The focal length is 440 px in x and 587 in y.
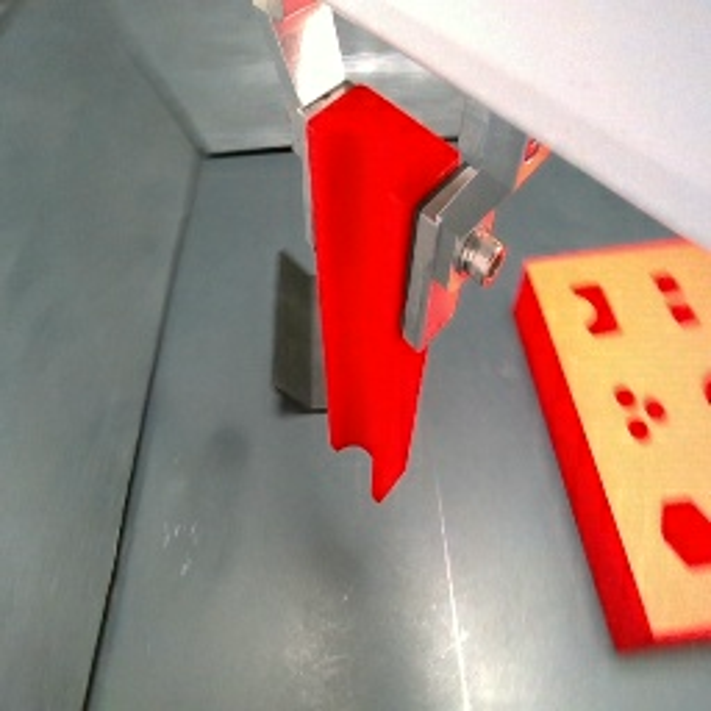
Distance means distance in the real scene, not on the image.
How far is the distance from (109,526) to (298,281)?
22.3cm

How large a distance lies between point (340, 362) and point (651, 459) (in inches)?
9.31

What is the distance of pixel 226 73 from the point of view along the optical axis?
0.540 metres

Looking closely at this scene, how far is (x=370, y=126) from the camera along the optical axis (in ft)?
0.432

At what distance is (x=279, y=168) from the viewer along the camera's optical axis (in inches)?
21.30

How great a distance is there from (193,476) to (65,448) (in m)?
0.095

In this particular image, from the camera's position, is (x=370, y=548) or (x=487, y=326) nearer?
(x=370, y=548)

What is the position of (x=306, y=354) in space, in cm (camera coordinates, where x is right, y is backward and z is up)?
(-3.7, -39.7, 0.3)

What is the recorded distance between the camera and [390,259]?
14.1 centimetres

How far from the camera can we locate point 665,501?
28.2 cm

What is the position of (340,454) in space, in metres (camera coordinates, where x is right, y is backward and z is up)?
(-0.006, -0.363, -0.060)

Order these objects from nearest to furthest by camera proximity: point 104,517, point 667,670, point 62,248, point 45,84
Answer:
point 667,670 → point 104,517 → point 62,248 → point 45,84

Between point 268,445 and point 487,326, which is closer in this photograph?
point 268,445

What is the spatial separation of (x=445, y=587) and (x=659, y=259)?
0.284 m

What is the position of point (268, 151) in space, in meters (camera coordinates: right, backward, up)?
(-0.102, -0.558, 0.200)

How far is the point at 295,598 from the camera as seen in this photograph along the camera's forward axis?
1.028ft

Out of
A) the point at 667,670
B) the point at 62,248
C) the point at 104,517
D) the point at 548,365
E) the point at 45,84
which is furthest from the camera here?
the point at 45,84

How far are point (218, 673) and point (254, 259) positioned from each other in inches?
11.78

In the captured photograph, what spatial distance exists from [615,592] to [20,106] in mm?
577

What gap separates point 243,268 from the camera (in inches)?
18.31

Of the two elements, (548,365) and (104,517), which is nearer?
(104,517)

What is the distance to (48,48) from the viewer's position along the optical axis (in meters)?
0.451

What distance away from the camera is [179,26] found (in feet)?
1.760
